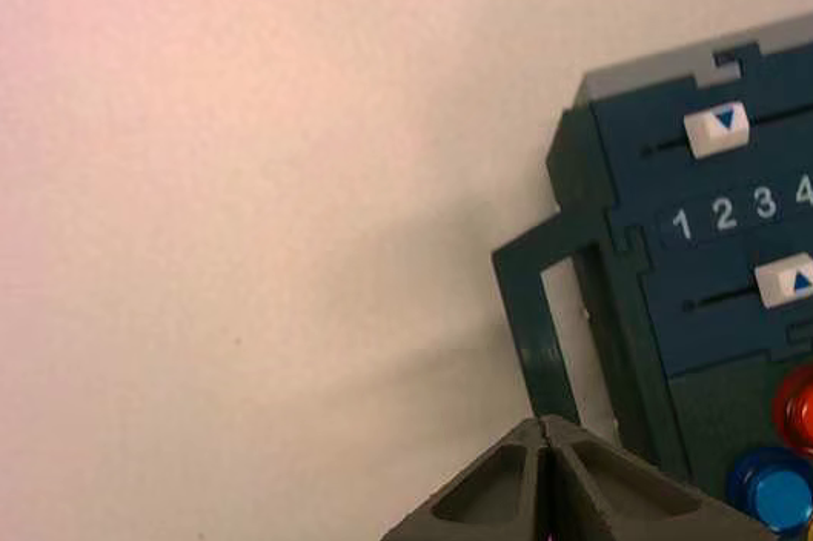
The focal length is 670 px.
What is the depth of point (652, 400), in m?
0.234
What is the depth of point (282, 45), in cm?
31.9
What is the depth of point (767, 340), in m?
0.233
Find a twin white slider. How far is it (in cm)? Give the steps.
Location: (723, 125)
Edge pixels: (689, 138), (747, 120)
Span in pixels = √((747 - 689)² + (138 - 120)²) = 61 px
Actual span ≈ 1.9 cm
Distance from the camera = focal length × actual span / span in pixels = 670 × 1.9 / 61 = 20.9 cm
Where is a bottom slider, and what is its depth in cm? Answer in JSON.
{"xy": [792, 283], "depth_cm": 21.9}
